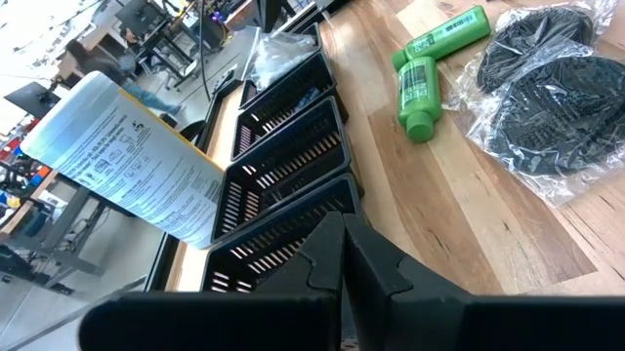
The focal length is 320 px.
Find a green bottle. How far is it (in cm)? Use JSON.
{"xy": [465, 28], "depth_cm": 30.6}
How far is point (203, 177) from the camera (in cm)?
37.0
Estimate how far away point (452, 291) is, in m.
0.057
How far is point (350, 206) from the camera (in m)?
0.250
